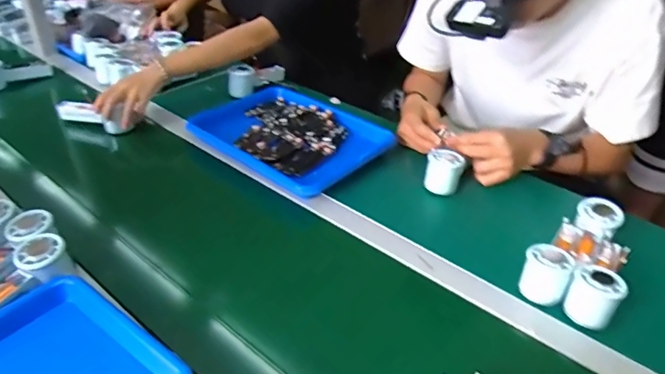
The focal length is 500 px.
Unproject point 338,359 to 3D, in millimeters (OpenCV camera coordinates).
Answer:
(19, 533, 1563)

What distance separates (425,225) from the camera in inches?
34.54

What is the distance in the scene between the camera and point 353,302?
152.1 centimetres

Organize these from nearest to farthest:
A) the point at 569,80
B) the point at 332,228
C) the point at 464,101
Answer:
1. the point at 569,80
2. the point at 464,101
3. the point at 332,228

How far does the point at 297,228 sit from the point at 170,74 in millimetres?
563

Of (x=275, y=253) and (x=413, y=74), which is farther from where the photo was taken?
(x=275, y=253)

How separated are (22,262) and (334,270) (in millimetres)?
960

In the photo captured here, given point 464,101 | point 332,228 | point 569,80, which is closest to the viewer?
point 569,80

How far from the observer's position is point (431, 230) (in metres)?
0.878

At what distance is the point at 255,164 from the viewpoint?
88.5 cm

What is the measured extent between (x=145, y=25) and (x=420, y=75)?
729mm

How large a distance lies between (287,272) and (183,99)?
604 mm

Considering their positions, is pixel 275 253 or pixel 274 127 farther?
pixel 275 253

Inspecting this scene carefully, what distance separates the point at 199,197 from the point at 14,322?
641mm

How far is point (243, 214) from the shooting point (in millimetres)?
1296

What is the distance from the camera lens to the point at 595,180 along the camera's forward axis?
6.599 feet

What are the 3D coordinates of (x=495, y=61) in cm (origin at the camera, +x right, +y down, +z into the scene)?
(33.2, -25.6, 103.0)

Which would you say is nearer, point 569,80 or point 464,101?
point 569,80

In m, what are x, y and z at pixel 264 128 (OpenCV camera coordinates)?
(-0.131, -0.112, 0.972)

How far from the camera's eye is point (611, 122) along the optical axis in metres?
0.940

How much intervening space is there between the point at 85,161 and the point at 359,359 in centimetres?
98.9

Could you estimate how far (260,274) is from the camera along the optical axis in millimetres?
1464

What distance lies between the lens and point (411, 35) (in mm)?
1129
